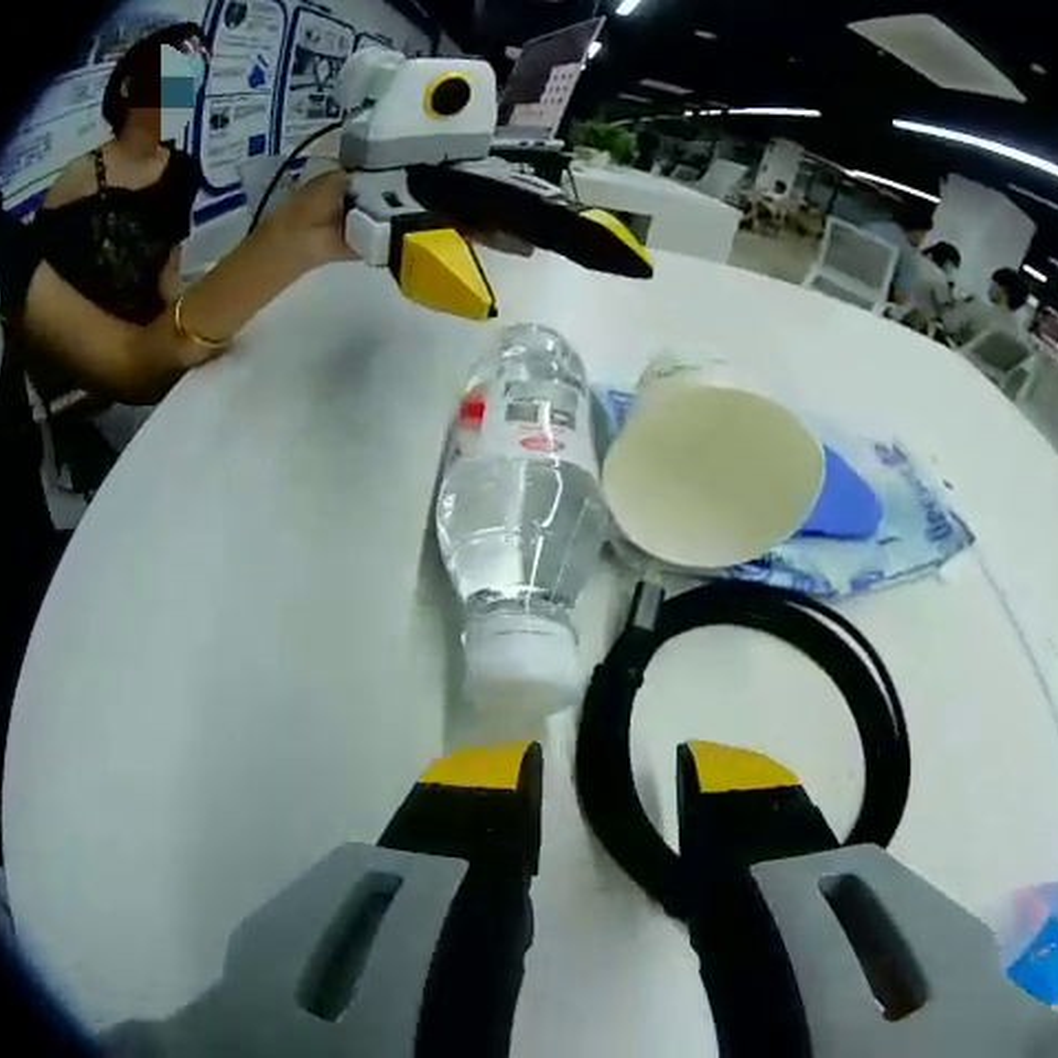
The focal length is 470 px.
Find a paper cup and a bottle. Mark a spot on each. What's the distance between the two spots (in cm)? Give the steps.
Paper cup: at (713, 472), depth ≈ 15.1 cm
Bottle: at (521, 512), depth ≈ 14.0 cm
Difference across the image ≈ 6.3 cm
Depth difference = 15.1 − 14.0 = 1.1 cm
Distance = √(difference across the image² + depth difference²) = √(6.3² + 1.1²) = 6.4 cm
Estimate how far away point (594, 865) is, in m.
0.118
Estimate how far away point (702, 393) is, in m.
0.136
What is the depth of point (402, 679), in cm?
14.8
